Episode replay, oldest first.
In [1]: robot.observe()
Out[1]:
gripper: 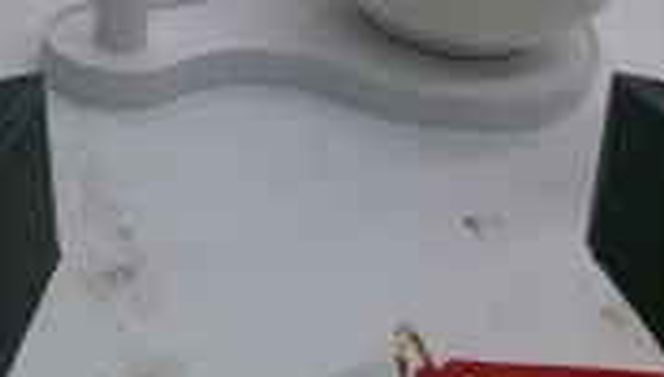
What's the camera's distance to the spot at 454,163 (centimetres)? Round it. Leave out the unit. 31
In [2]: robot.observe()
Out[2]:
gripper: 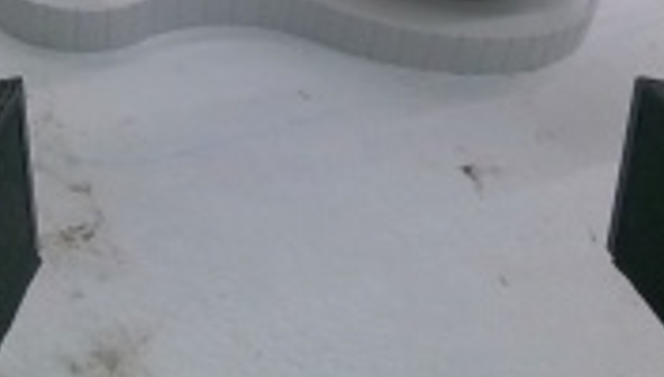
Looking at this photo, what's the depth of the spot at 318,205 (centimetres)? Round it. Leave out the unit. 22
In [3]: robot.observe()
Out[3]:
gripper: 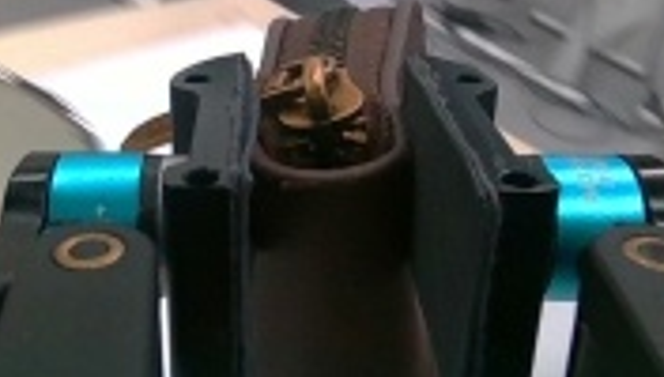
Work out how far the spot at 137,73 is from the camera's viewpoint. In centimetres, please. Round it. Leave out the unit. 52
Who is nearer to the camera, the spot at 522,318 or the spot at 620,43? spot at 522,318
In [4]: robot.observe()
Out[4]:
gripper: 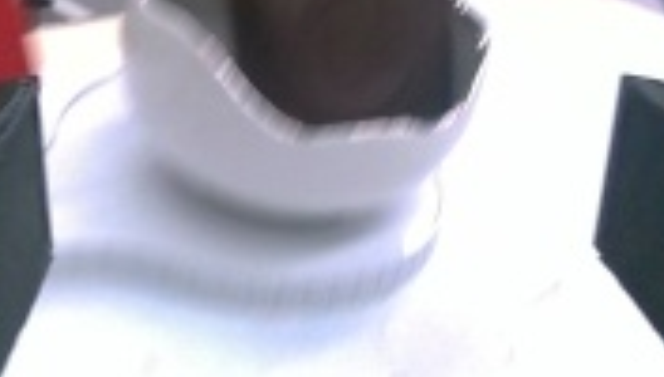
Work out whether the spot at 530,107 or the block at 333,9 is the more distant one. spot at 530,107
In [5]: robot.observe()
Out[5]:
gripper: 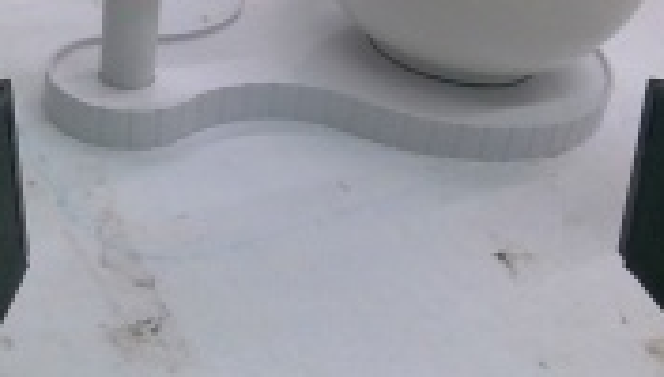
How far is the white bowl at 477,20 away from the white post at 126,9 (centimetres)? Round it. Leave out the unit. 12
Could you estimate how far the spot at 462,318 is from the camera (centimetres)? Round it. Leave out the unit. 24
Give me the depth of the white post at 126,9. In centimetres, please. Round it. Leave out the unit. 26
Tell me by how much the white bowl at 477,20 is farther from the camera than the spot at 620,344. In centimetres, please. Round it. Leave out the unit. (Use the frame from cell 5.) 4
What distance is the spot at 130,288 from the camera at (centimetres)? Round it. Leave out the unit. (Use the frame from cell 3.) 7
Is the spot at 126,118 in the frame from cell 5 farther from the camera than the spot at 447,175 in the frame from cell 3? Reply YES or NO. YES
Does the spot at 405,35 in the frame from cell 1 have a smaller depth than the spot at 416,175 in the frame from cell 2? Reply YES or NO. NO
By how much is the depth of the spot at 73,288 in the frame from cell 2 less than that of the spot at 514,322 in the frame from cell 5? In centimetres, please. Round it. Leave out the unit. 6
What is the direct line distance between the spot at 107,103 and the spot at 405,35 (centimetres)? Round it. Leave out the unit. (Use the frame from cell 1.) 12
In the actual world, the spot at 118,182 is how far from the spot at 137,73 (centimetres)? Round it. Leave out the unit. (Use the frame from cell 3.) 45
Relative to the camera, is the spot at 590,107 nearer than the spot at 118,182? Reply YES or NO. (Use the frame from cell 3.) NO
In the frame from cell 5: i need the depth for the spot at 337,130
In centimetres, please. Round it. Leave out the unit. 31
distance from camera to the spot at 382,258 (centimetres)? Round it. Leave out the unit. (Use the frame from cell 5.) 26
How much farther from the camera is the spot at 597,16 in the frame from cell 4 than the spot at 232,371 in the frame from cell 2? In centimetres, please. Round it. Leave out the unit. 53
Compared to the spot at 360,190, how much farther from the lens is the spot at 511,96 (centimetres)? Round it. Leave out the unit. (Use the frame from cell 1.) 5
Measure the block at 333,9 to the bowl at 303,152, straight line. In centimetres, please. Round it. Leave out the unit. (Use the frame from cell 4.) 6
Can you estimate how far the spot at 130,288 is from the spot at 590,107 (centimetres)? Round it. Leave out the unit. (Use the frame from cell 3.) 280
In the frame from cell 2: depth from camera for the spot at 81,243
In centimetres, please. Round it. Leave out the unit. 19
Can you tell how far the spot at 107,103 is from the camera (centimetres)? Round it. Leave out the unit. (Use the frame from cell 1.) 28
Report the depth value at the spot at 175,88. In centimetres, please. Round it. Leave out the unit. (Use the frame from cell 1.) 30
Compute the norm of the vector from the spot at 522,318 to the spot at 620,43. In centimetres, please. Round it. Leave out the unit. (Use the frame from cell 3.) 329
